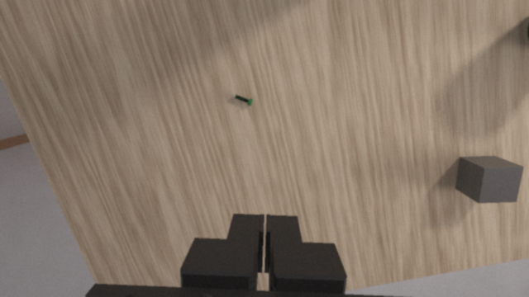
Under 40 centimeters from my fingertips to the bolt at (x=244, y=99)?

yes

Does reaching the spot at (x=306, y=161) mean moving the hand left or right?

right

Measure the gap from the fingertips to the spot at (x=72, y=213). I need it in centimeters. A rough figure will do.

39 centimeters

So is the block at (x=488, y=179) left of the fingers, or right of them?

right

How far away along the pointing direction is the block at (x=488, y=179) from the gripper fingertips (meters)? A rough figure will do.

0.20 meters

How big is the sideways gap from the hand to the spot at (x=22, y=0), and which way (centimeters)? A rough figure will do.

left: 29 centimeters

